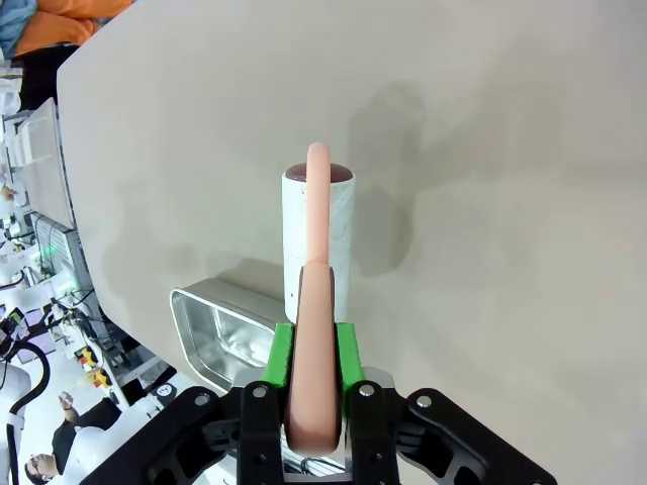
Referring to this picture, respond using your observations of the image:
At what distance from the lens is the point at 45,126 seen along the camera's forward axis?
4.013ft

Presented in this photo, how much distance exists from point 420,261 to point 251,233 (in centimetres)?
17.4

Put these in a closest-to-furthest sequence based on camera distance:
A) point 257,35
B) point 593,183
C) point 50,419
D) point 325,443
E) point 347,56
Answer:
point 325,443 < point 593,183 < point 347,56 < point 257,35 < point 50,419

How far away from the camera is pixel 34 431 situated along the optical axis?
7.021 feet

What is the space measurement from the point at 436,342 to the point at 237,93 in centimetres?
27.8

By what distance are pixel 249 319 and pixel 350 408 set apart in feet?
0.752

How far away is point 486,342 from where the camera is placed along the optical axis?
10.04 inches

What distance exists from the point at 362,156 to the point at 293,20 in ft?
0.413

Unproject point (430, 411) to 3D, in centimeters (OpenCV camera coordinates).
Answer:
(3.0, 4.7, 9.6)

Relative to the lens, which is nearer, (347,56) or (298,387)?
(298,387)

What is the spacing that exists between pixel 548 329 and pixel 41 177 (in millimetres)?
2215

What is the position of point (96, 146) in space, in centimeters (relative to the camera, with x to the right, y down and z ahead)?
(-38.8, -17.6, 52.4)

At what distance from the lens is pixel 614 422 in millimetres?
204

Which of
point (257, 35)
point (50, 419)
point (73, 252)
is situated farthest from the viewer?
point (50, 419)

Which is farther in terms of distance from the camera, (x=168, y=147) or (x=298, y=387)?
(x=168, y=147)

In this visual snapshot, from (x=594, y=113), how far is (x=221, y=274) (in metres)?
0.390

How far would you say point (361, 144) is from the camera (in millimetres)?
262

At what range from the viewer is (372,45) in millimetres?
229

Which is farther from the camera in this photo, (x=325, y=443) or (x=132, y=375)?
(x=132, y=375)

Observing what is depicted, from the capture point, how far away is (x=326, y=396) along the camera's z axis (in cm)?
10.9

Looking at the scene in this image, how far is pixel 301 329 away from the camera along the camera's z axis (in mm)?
137

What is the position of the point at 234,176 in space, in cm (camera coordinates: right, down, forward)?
(-8.9, -7.2, 34.9)

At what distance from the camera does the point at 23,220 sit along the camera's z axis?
98.34 inches
